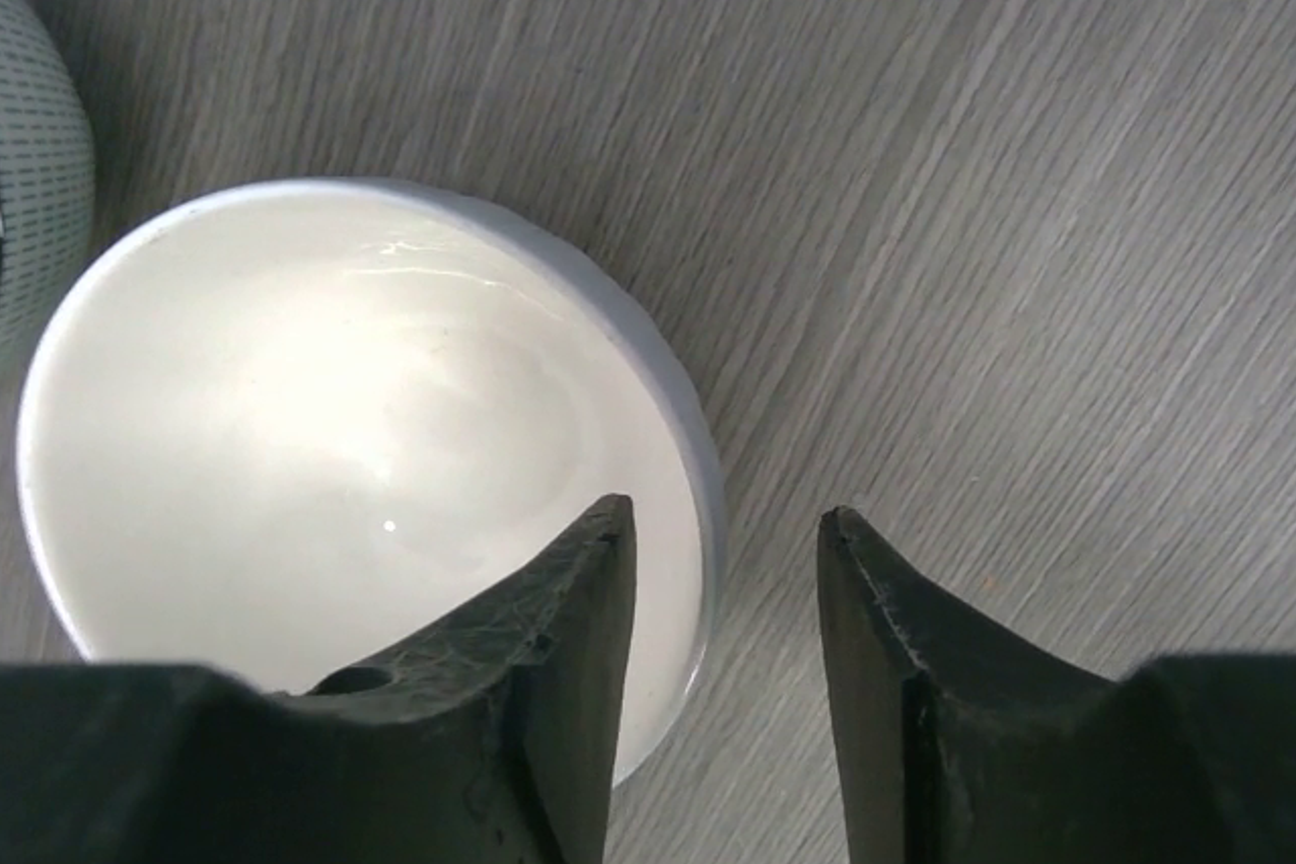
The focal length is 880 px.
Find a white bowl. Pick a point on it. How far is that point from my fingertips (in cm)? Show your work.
Where the fingertips would meet: pixel (724, 525), depth ~ 14.9 cm
White bowl: pixel (299, 449), depth ~ 17.9 cm
Forward = object depth - fingertip depth = 17.9 - 14.9 = 3.0 cm
Right of the fingertips ~ -8.8 cm
Down from the fingertips ~ -1.2 cm
Total distance = sqrt(forward**2 + right**2 + down**2) = sqrt(3.0**2 + (-8.8)**2 + (-1.2)**2) = 9.4 cm
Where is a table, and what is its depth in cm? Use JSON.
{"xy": [1110, 226], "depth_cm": 17.7}
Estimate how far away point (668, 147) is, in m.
0.181
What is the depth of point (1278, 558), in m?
0.193
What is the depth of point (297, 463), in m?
0.180
